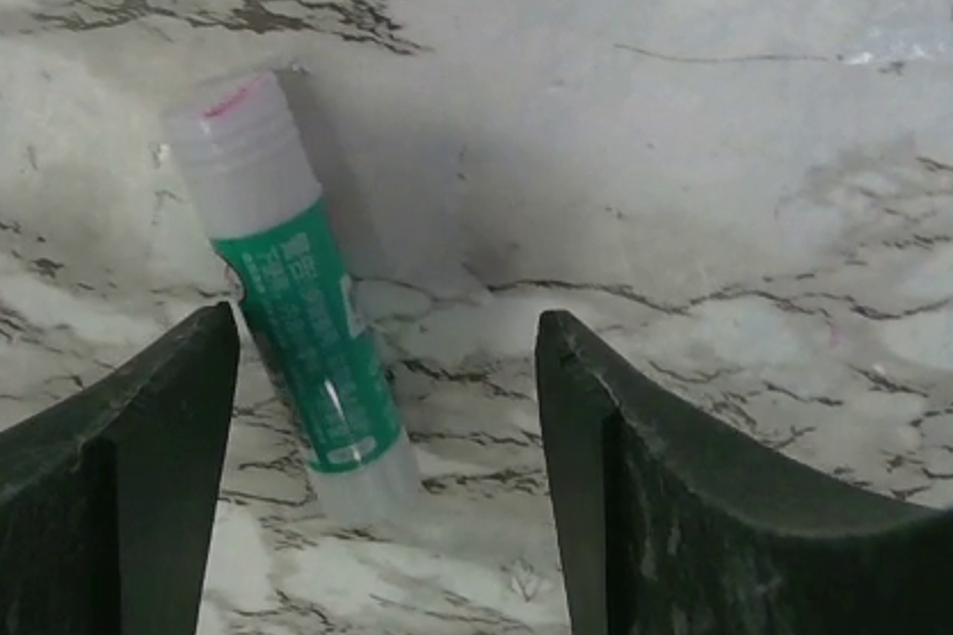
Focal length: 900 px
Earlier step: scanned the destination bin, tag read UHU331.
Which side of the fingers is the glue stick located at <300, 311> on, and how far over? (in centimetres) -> 1.4 centimeters to the left to line up with the glue stick located at <300, 311>.
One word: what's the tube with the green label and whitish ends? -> Gluestick
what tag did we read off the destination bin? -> The destination bin's tag read UHU331.
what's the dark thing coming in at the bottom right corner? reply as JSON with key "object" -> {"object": "gripper jaw"}
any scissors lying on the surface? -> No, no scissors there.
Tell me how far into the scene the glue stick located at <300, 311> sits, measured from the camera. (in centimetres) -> Roughly 14.8 centimeters.
